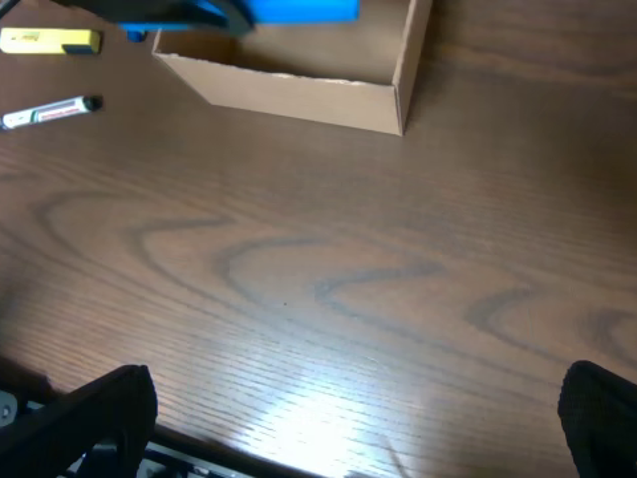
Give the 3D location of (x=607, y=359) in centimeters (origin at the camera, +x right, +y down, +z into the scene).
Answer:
(23.4, 9.7, 32.9)

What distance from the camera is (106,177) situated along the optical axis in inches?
17.64

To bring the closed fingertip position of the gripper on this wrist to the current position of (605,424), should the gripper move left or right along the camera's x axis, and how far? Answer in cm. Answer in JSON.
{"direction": "right", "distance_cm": 4.4}

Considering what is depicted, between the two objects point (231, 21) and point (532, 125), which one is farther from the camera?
point (532, 125)

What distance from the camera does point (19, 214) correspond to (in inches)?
18.34

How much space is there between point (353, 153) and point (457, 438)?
0.262 metres

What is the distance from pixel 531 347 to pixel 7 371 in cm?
49.7

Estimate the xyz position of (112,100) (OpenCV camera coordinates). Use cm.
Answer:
(-21.0, -14.2, 45.7)

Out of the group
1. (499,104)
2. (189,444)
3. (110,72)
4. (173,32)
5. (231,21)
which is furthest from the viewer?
(110,72)

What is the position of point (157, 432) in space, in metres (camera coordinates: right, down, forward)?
(-0.147, 0.178, 0.407)

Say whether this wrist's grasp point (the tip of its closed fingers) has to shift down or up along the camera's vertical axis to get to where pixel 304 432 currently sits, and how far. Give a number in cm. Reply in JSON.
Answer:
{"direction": "down", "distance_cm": 13.4}

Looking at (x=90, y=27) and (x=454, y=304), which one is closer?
(x=454, y=304)

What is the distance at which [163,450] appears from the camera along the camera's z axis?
15.18 inches

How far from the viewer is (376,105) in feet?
1.062

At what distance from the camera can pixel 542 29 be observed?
0.368m

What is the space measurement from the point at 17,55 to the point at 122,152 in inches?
6.88

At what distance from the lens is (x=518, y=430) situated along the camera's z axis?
1.111 ft

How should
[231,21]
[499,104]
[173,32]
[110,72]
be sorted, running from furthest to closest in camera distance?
1. [110,72]
2. [499,104]
3. [173,32]
4. [231,21]

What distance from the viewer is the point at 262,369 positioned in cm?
39.2

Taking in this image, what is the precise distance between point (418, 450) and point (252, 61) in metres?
0.388

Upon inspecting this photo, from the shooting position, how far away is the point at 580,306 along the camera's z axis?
0.338 metres

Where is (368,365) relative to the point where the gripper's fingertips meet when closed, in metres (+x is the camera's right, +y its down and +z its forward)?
(0.036, 0.075, 0.277)

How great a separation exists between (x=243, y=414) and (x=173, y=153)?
257mm

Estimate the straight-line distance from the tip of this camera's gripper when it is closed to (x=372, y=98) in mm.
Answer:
261

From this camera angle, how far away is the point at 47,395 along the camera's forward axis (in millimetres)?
437

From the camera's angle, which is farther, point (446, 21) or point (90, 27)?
point (90, 27)

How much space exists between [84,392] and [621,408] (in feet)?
0.310
